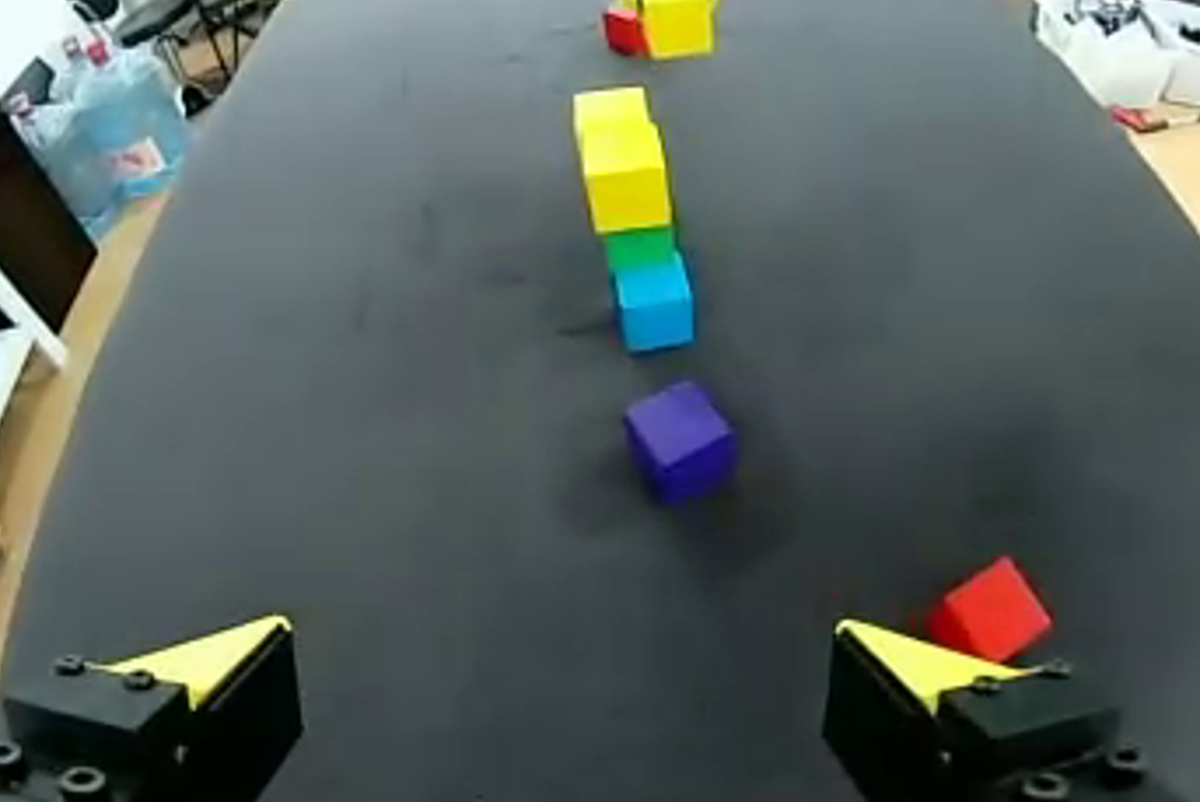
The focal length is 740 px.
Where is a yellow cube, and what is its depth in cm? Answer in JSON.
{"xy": [620, 152], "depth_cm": 27.9}
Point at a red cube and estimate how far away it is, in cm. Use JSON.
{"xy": [988, 618], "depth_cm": 20.3}
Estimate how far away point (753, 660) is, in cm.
23.8
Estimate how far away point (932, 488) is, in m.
0.265
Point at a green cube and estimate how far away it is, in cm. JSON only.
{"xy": [631, 250], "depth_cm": 31.0}
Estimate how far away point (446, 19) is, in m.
0.584
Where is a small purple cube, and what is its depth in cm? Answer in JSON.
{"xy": [683, 443], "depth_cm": 26.5}
